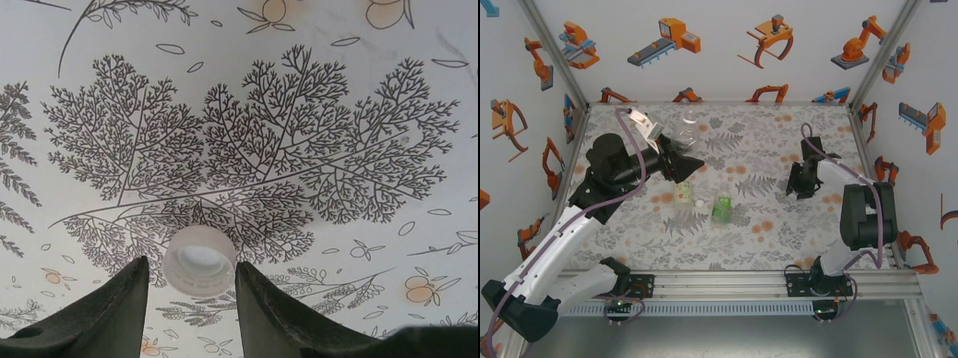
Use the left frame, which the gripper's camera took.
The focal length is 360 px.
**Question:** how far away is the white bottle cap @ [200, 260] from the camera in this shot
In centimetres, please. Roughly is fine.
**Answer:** 16 centimeters

